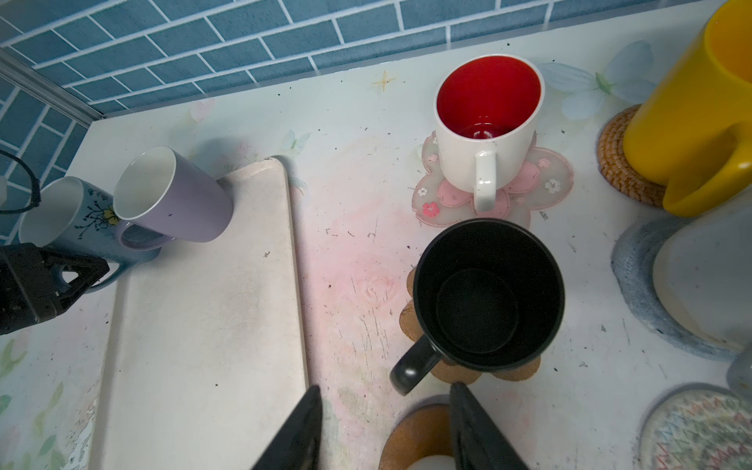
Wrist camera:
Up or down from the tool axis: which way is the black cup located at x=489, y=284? down
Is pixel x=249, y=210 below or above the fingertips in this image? above
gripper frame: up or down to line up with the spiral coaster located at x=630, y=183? up
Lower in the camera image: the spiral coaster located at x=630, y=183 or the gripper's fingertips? the gripper's fingertips
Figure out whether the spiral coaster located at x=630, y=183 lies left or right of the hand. right
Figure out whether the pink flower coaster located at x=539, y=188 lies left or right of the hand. right
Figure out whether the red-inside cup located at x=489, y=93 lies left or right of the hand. right
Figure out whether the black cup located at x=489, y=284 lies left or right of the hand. right
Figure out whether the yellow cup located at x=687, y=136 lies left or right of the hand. right
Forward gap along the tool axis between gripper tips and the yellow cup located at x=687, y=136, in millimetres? ~133 mm
